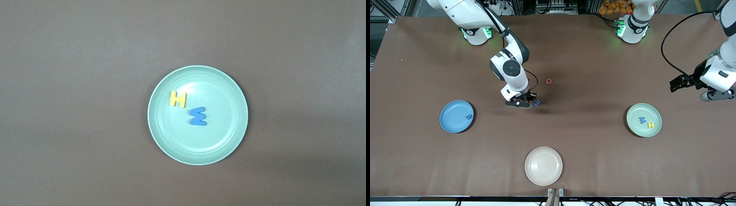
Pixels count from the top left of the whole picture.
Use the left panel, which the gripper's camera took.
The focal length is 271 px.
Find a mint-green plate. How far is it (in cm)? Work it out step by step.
Position in the image: (217, 144)
Edges: (147, 115), (248, 115)
Size in the image = 248 - 147 = 101 px
True size ≈ 20.1 cm
Depth = focal length · true size / size in the image = 271 · 20.1 / 101 = 53.9 cm
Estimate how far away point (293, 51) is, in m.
0.529
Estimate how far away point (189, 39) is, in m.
0.537
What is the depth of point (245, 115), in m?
0.532
